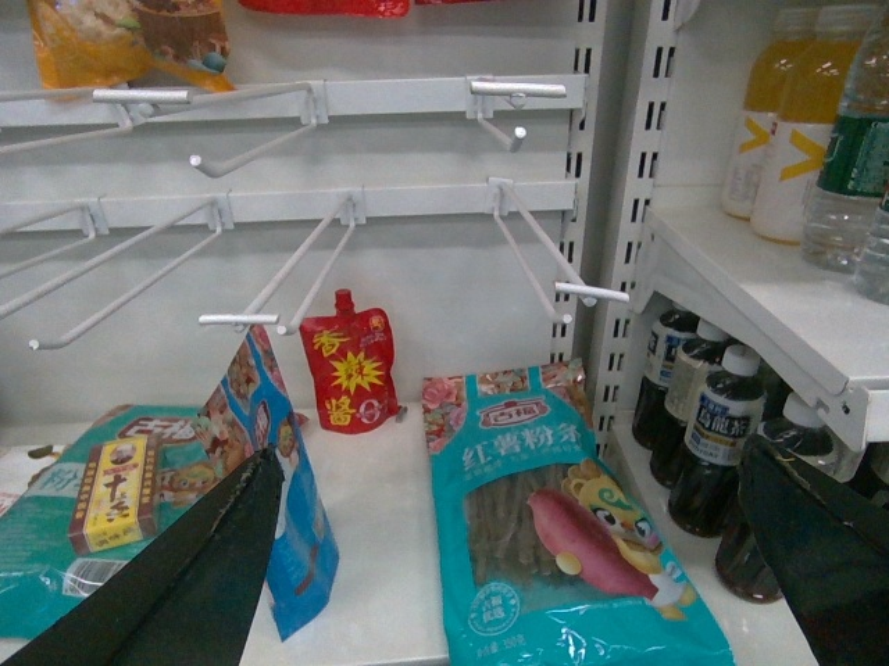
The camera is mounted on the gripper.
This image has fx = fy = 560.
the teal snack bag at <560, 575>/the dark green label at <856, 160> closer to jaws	The teal snack bag.
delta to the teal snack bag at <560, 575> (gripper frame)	Right 7.3 cm, down 30.0 cm, forward 20.4 cm.
